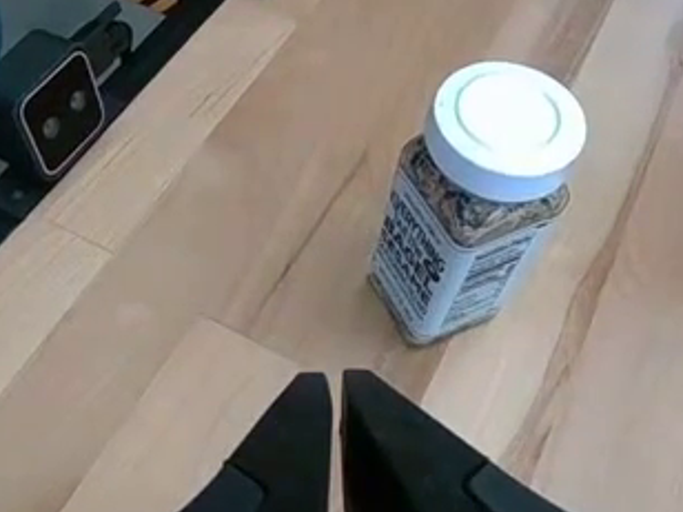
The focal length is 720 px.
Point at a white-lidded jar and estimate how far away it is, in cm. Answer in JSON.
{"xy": [477, 198], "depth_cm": 20.8}
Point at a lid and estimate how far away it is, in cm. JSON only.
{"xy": [504, 136], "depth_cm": 20.1}
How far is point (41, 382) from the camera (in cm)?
27.7
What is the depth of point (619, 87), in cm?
36.0
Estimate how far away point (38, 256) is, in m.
0.305
